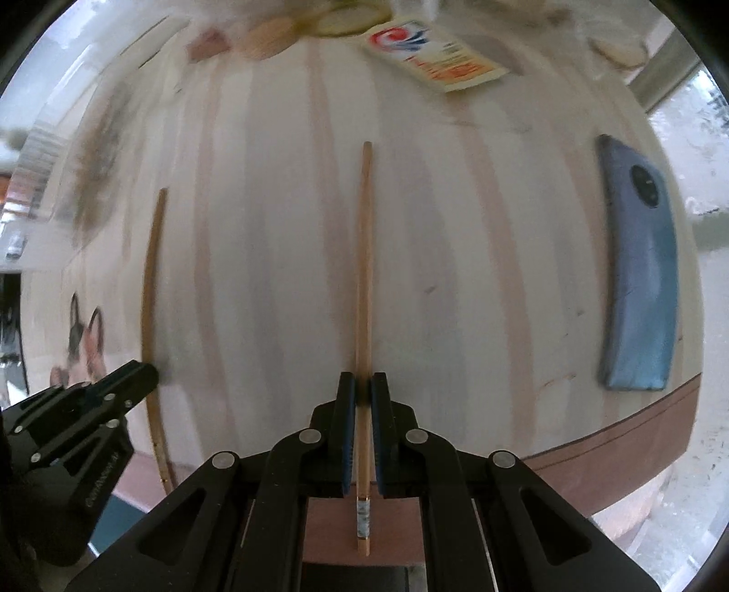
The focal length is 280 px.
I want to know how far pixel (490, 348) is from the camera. 123 mm
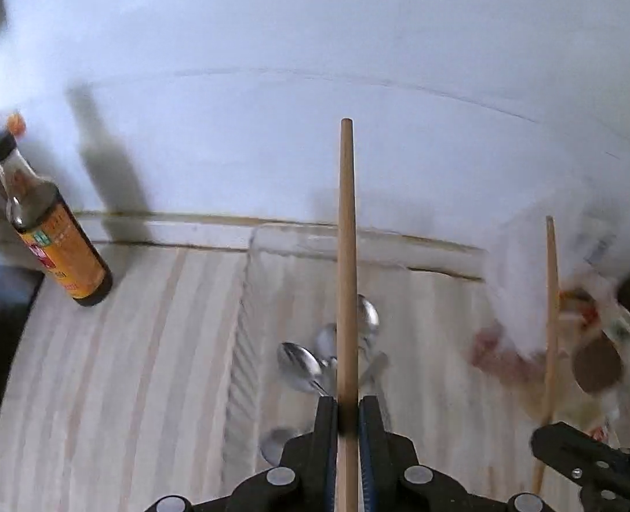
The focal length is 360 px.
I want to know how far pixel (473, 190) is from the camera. 318 mm
